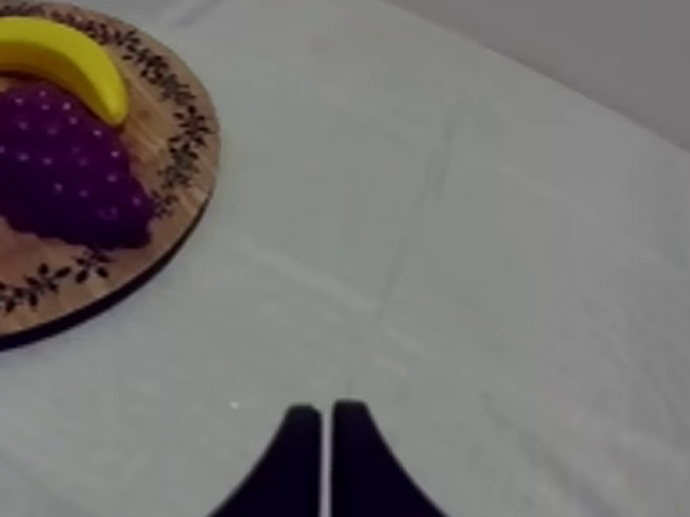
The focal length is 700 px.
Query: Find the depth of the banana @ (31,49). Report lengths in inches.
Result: 15.3in.
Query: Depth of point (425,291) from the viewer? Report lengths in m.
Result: 0.368m.
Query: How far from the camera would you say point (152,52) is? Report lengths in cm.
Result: 43.7cm.
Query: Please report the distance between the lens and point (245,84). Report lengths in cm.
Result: 45.8cm.
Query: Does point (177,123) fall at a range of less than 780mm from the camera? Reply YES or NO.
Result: YES.
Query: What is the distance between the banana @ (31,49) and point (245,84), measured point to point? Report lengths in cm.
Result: 14.7cm.
